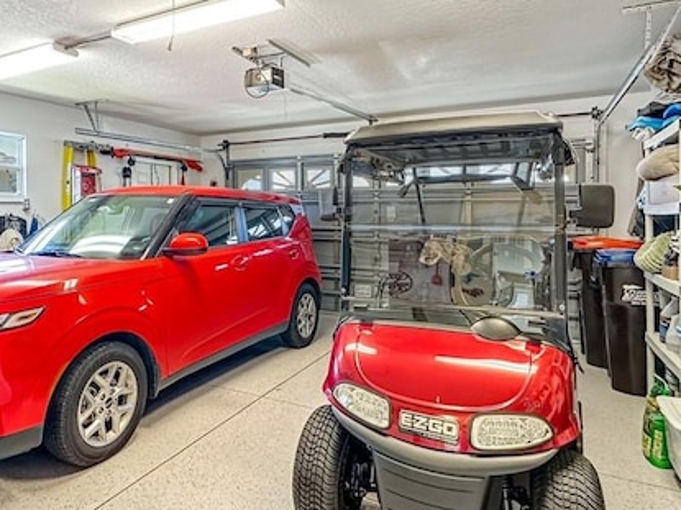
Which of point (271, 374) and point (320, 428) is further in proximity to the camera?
point (271, 374)

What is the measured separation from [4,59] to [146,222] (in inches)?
79.9

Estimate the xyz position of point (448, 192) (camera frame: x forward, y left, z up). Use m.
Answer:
(2.39, -0.52, 0.31)

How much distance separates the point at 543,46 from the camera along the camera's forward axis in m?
4.00

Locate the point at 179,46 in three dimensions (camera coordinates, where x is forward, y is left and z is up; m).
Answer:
(3.62, 1.29, 1.66)

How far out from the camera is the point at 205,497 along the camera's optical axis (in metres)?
2.25

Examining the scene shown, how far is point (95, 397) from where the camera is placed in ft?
8.17

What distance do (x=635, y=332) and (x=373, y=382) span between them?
2995 mm

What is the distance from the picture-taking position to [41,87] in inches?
179

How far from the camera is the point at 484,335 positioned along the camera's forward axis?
183 cm

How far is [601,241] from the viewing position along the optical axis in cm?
451

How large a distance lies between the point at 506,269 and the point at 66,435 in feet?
7.72

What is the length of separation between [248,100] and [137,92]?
129 centimetres

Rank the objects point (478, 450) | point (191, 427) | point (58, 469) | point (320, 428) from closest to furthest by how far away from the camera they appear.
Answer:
point (478, 450) < point (320, 428) < point (58, 469) < point (191, 427)

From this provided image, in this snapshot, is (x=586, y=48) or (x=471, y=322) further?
(x=586, y=48)

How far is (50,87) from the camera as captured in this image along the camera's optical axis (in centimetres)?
457

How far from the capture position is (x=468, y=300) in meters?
2.20

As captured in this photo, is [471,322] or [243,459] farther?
[243,459]

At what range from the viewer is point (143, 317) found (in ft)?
9.09

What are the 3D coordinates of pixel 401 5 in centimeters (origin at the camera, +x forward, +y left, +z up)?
(306, -37, 159)

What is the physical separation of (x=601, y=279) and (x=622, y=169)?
2212 millimetres

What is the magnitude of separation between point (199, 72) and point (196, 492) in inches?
143

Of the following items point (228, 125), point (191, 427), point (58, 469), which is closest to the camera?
point (58, 469)
